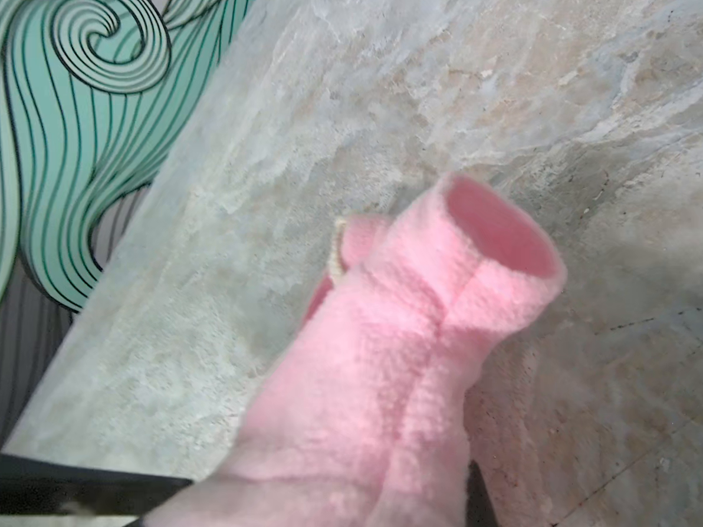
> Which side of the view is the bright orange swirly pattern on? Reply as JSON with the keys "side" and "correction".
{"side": "left", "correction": "The swirly pattern is teal green with dark lines, not bright orange."}
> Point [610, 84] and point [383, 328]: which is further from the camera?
point [610, 84]
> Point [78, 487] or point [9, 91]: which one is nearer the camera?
point [78, 487]
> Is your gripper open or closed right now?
It looks open.
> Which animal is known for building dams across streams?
The beaver
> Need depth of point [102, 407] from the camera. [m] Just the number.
0.401
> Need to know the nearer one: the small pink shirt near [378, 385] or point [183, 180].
small pink shirt near [378, 385]
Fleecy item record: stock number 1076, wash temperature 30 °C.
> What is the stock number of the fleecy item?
1076
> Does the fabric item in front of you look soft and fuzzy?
Yes, its surface looks soft and fuzzy.
